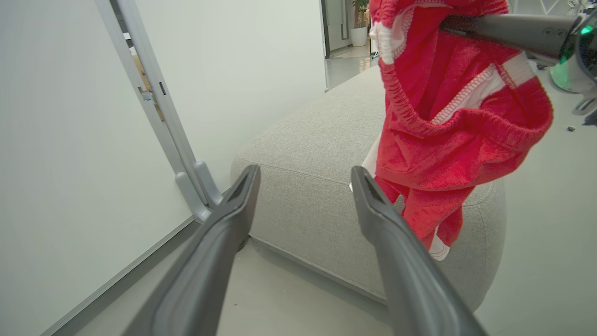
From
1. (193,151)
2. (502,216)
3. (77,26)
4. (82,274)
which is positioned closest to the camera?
(502,216)

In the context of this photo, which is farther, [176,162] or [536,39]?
[176,162]

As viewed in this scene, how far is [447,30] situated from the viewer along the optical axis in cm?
16.3

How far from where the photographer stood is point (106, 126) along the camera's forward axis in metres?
0.530

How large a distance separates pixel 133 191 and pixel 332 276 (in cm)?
55.1

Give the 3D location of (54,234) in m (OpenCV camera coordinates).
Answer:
(-0.535, 0.161, 0.471)

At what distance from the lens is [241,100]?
0.857 m

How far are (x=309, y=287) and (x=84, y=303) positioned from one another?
561 mm

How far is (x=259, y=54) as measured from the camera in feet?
2.950

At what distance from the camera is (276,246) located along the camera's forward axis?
54.6 centimetres

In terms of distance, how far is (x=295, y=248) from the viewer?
50.1cm

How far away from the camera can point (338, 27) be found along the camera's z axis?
14.593 ft

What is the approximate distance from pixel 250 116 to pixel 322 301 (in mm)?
678

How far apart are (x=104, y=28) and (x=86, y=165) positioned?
0.318 meters

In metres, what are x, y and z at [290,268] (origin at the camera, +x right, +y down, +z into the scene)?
(-0.020, 0.295, 0.622)

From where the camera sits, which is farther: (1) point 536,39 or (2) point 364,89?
(2) point 364,89

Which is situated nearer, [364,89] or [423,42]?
[423,42]

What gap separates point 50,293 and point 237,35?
0.878 metres

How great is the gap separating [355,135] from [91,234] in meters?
0.662

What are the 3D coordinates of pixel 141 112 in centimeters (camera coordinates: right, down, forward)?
(-41.3, -12.7, 59.2)

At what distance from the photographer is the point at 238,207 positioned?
0.080 meters

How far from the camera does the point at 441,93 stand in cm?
17.2

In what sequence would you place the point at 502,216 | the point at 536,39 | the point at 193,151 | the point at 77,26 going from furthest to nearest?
1. the point at 193,151
2. the point at 77,26
3. the point at 502,216
4. the point at 536,39
